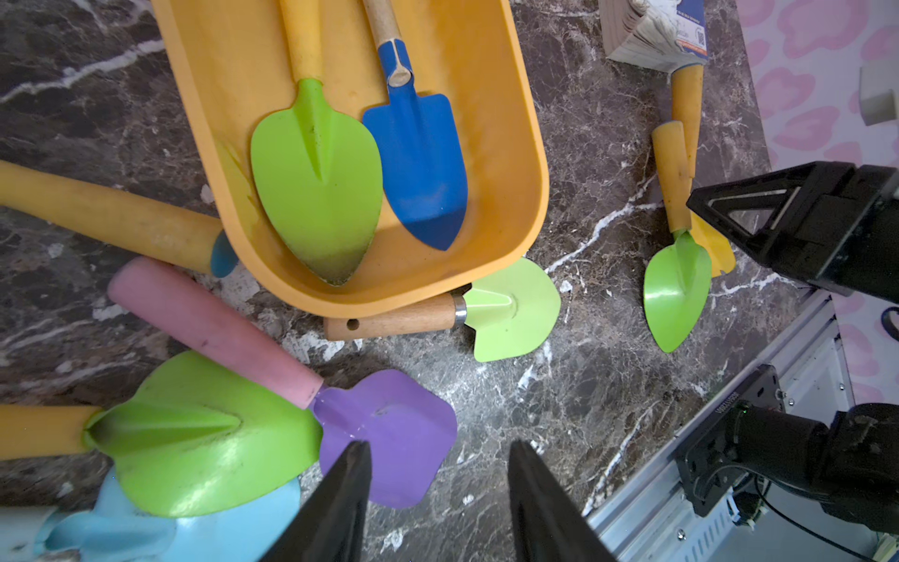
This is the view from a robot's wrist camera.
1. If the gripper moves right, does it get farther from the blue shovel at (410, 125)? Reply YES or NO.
YES.
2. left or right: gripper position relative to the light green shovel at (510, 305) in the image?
left
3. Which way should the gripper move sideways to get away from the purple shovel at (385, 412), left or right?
right
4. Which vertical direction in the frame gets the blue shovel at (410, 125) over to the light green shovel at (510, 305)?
down
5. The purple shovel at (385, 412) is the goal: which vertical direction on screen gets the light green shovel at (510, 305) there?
down
